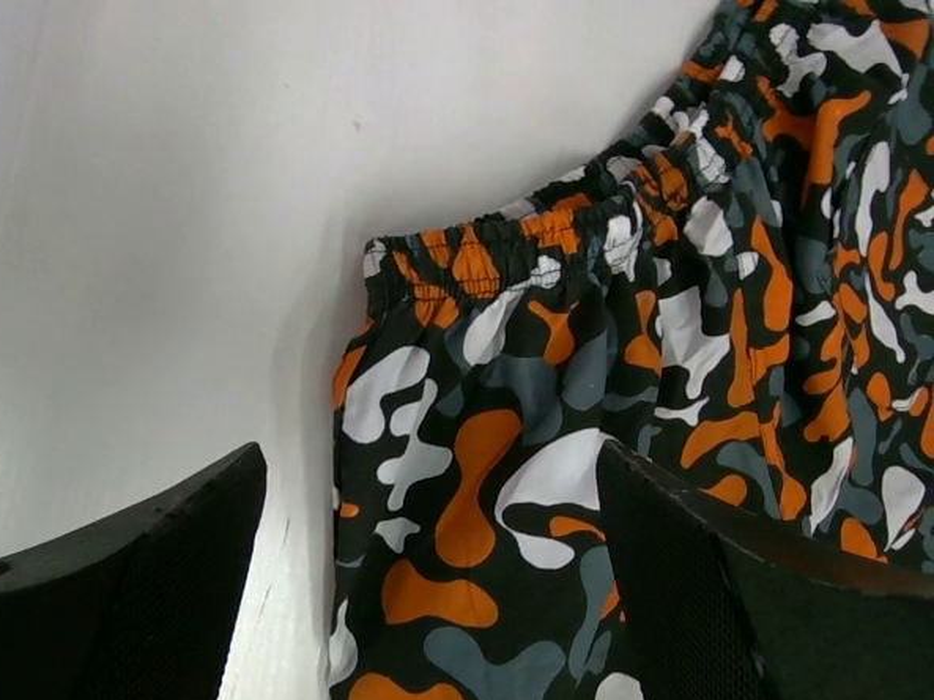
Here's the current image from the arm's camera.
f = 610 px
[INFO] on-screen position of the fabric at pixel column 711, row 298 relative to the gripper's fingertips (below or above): above
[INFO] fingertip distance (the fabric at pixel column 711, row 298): 0.157 meters
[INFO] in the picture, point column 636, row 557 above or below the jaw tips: below
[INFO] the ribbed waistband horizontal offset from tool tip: right: 0.138 meters
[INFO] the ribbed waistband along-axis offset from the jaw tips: 0.196 meters
